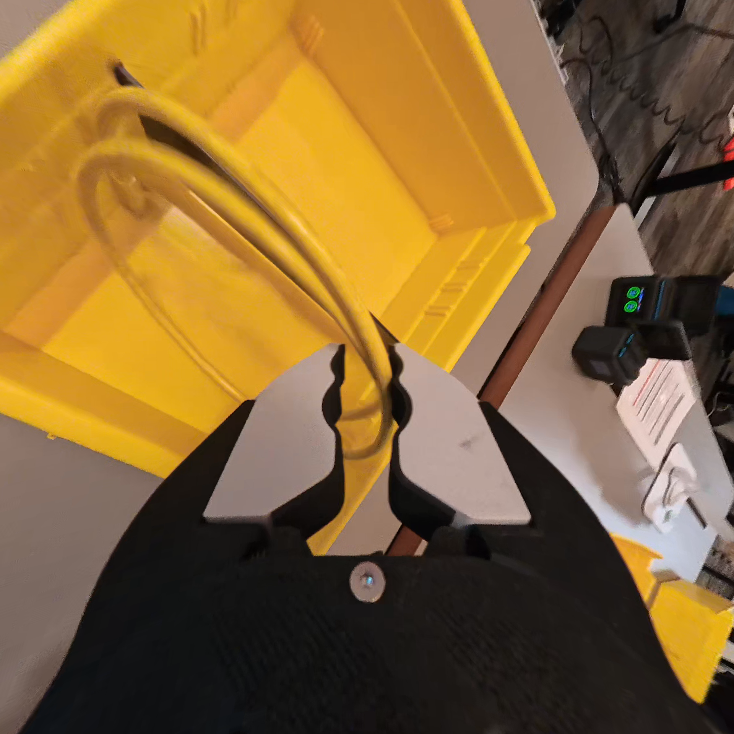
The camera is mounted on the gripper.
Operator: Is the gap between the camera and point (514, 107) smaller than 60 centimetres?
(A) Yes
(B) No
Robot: (A) Yes
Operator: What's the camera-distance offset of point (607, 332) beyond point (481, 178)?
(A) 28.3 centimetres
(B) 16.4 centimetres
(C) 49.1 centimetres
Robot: (B) 16.4 centimetres
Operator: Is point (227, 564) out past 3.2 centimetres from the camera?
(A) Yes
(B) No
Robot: (A) Yes
